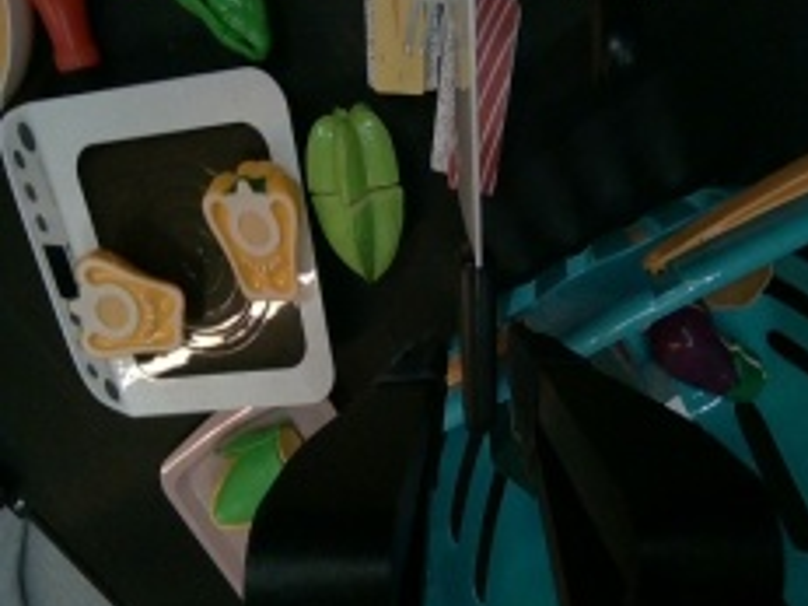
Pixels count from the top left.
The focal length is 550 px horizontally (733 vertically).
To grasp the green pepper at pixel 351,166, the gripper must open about 2 inches.
